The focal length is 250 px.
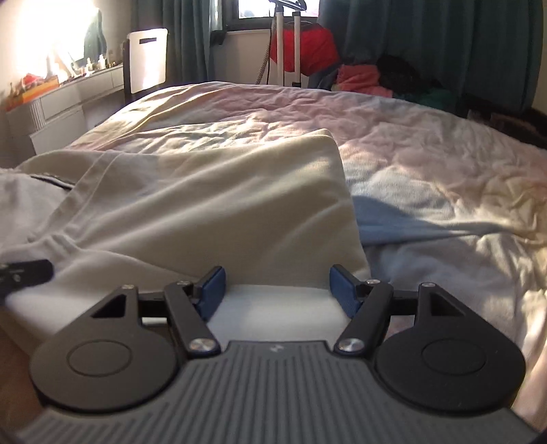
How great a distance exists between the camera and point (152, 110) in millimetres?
481

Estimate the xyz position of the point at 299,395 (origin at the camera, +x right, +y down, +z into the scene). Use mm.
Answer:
(5, 39, 44)

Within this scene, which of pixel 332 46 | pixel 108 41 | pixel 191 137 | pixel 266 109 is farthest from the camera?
pixel 108 41

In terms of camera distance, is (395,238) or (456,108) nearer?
(395,238)

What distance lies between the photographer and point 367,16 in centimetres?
109.5

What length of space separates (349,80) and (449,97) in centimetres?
53.9

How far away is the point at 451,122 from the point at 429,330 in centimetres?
64.6

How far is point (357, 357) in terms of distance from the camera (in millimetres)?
54

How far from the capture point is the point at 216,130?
16.75 inches

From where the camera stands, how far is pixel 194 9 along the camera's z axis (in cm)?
134.2

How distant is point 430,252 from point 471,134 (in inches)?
18.90

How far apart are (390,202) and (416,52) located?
147.3cm

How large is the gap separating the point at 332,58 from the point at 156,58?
102.9 cm

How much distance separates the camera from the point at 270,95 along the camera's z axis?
558mm

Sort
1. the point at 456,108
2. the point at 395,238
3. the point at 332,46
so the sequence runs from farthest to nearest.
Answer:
1. the point at 332,46
2. the point at 456,108
3. the point at 395,238

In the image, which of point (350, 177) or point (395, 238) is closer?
point (395, 238)

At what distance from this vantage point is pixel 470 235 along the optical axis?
0.219 metres

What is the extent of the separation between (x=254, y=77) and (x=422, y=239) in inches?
70.58

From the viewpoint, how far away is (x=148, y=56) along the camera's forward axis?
1121 mm

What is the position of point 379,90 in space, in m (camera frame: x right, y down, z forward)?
(0.521, -0.644, 1.128)

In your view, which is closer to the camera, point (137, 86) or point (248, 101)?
point (248, 101)

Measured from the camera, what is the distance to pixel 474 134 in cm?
47.1

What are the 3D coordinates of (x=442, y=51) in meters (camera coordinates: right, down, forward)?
(0.981, -0.982, 1.044)
